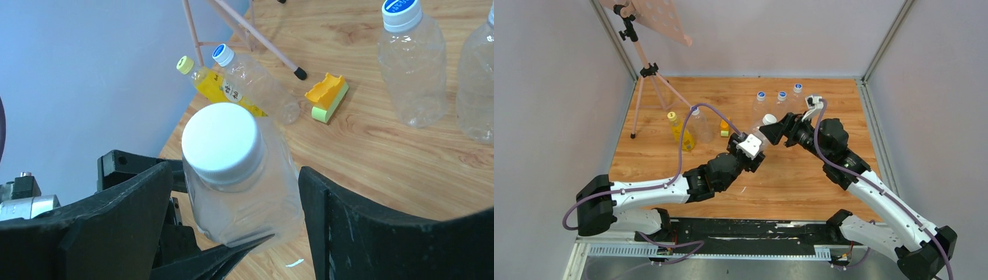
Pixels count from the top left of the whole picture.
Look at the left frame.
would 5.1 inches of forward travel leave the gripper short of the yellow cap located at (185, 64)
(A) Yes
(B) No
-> A
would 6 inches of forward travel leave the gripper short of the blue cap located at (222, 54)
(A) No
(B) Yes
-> B
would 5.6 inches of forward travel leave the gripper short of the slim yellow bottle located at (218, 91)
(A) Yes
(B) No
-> A
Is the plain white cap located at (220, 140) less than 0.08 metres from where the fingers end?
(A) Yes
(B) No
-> A
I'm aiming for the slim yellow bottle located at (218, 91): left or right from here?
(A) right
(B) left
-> B
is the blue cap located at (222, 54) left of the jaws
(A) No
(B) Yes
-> B
